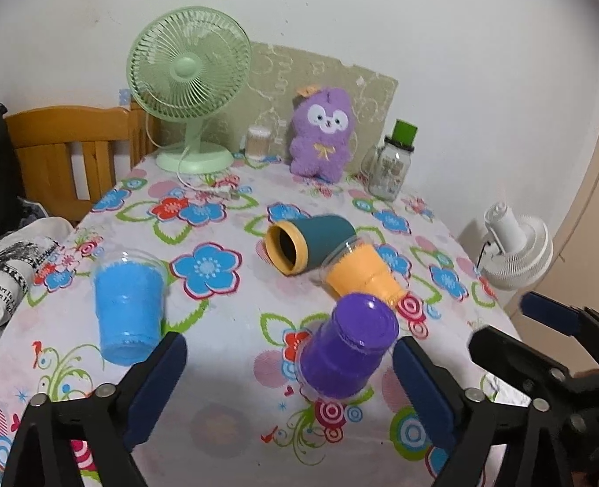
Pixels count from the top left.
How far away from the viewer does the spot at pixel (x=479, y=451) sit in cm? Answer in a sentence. The depth is 4.1 cm.
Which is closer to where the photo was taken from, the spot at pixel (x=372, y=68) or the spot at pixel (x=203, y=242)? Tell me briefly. The spot at pixel (x=203, y=242).
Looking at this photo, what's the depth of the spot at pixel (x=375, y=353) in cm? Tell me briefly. 17.5 cm from the camera.
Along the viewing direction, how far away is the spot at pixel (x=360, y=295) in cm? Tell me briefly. Somewhere near 20.3 cm.
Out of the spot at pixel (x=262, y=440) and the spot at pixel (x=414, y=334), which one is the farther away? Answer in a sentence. The spot at pixel (x=414, y=334) is the farther one.
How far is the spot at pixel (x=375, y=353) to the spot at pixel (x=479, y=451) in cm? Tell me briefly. About 13.7 cm, straight-line.
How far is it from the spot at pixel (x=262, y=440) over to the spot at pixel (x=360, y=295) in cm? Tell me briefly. 13.9 cm or so.
